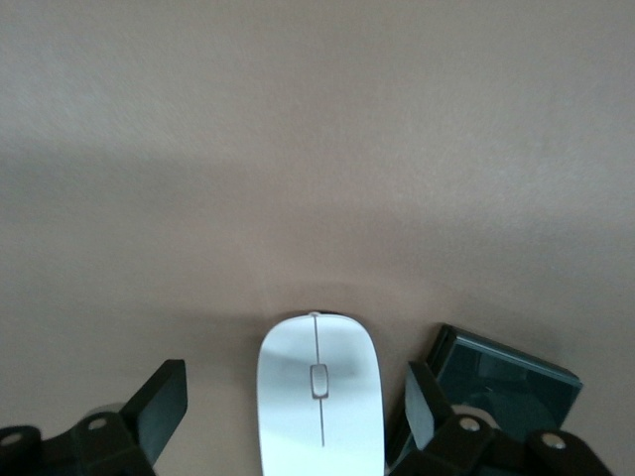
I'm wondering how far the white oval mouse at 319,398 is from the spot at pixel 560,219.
5.6 inches.

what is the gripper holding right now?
nothing that i can see

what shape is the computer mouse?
it's a long oval with rounded edges.

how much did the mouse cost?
i can't tell its price from a photo.

